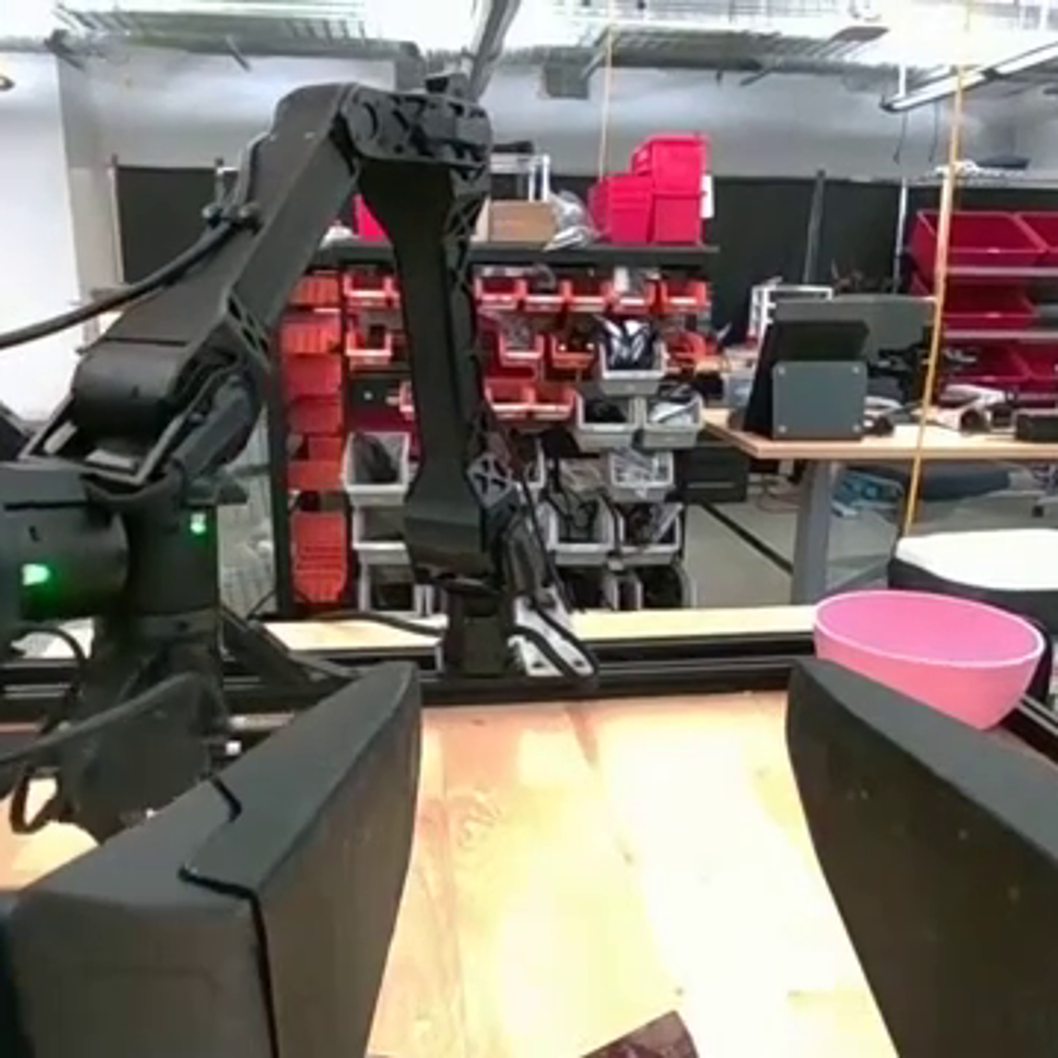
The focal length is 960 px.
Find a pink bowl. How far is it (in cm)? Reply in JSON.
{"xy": [933, 627], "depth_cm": 70.3}
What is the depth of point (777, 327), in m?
2.217
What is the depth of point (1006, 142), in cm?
518.3
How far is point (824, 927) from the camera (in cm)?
46.2
